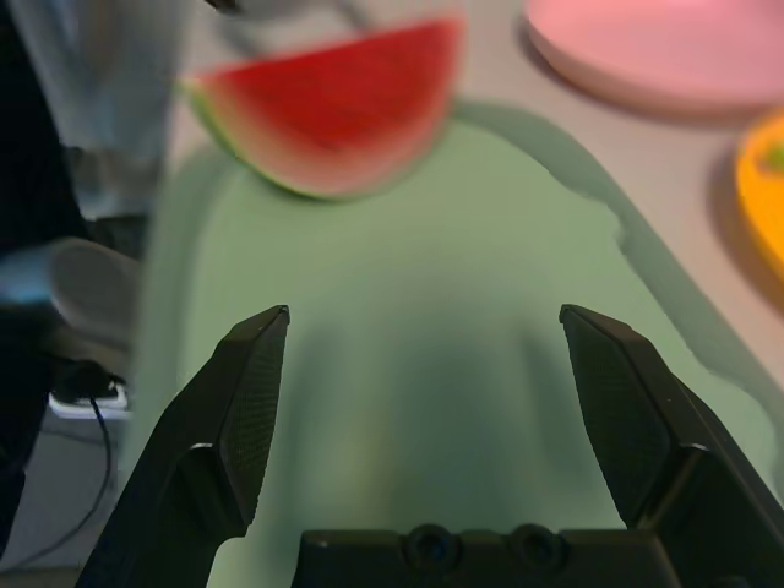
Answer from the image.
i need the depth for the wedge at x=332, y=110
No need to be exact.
21 centimeters

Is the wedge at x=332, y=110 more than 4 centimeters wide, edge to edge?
Yes

